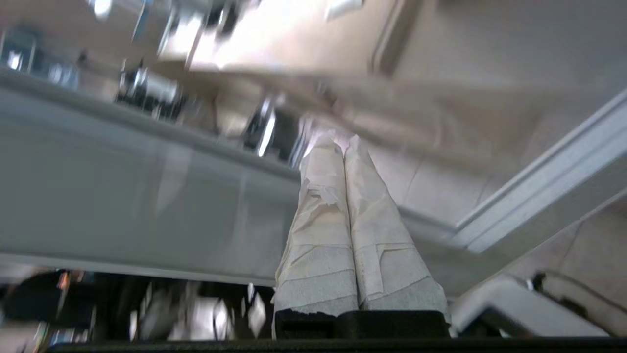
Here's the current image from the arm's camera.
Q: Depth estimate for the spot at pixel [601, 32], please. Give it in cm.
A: From the lens, the spot at pixel [601, 32] is about 29.0cm away.
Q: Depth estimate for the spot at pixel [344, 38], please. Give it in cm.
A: From the lens, the spot at pixel [344, 38] is about 64.7cm away.
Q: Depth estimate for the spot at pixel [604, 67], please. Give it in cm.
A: From the lens, the spot at pixel [604, 67] is about 28.2cm away.
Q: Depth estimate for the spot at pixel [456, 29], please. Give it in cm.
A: From the lens, the spot at pixel [456, 29] is about 42.4cm away.
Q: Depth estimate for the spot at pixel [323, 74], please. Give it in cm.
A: From the lens, the spot at pixel [323, 74] is about 67.2cm away.
